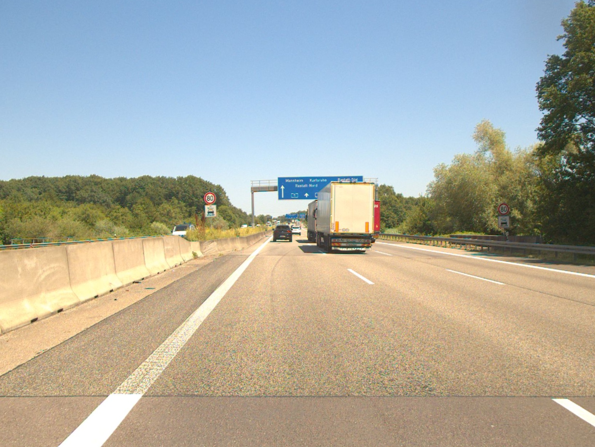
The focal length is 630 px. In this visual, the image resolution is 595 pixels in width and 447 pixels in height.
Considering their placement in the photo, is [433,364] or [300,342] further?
[300,342]

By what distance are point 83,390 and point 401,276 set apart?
1508 centimetres

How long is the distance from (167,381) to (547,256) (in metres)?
28.3

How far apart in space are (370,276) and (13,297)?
12305mm

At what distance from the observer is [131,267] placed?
17.6 meters

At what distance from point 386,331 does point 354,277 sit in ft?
33.0

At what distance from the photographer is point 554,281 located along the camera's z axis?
18.1 metres

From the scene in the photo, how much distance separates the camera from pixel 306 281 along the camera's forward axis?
17946 millimetres

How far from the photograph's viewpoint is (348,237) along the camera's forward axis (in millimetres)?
38906

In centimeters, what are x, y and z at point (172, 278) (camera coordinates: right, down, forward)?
(-373, 158, 1869)

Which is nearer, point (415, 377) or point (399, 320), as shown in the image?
point (415, 377)

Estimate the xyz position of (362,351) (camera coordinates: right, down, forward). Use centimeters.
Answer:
(83, 156, 804)

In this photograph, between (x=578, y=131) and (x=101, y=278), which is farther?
(x=578, y=131)

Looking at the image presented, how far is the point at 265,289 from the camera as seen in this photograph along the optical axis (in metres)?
15.5

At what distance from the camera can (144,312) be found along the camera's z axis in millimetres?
11251

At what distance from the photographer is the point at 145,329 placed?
9357mm

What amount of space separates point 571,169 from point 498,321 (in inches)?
1433

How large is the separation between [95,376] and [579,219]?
122ft

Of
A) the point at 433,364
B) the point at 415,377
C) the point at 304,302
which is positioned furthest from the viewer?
the point at 304,302

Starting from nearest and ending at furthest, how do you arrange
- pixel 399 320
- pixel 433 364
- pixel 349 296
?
pixel 433 364 < pixel 399 320 < pixel 349 296

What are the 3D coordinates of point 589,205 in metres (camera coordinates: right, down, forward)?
(17.30, -1.02, 37.11)

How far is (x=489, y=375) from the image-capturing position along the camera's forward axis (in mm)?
6569

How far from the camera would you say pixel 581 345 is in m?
8.38
